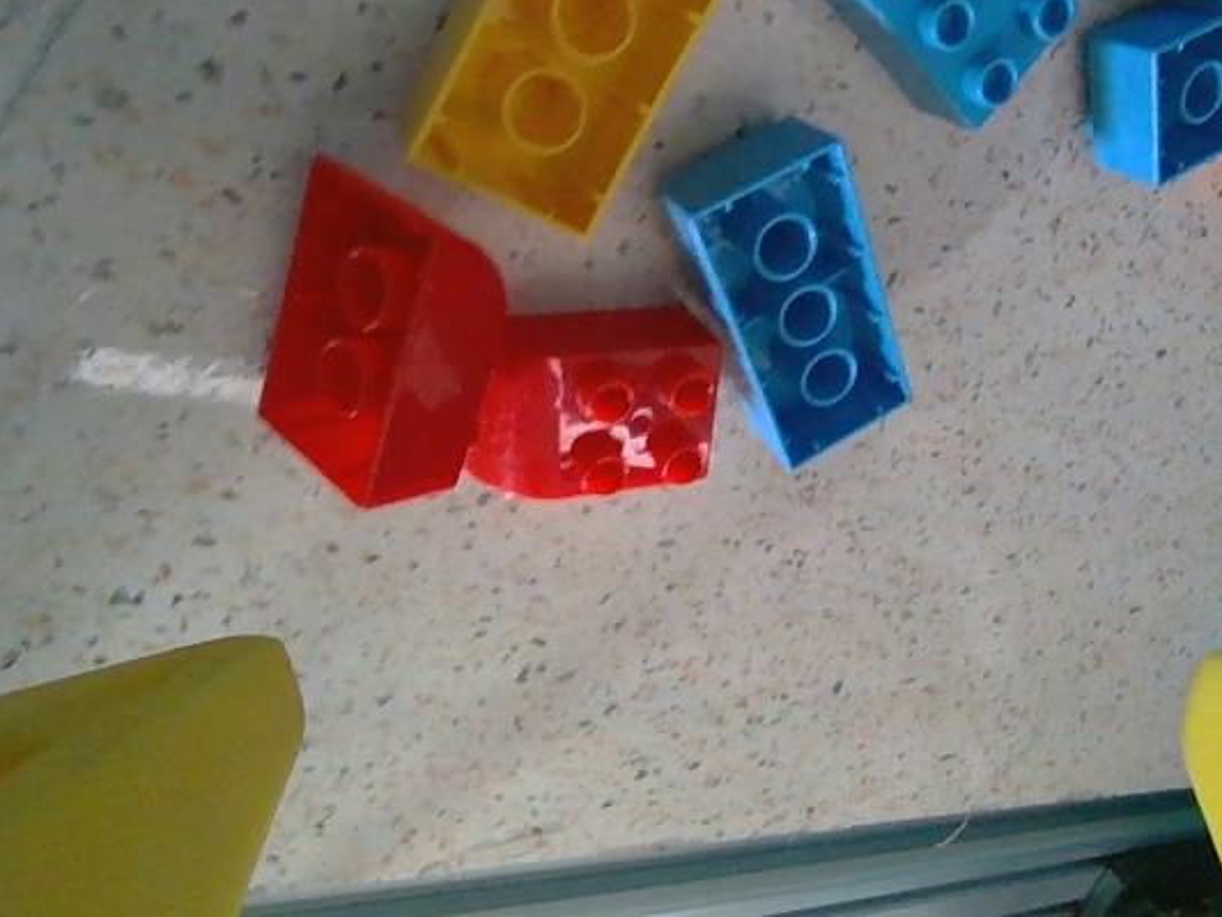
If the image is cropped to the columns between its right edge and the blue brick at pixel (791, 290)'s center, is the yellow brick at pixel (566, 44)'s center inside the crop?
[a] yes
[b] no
b
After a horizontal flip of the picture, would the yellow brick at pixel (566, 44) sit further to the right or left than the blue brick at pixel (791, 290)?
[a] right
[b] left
a
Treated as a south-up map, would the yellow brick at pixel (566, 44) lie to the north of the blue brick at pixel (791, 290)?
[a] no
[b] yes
a
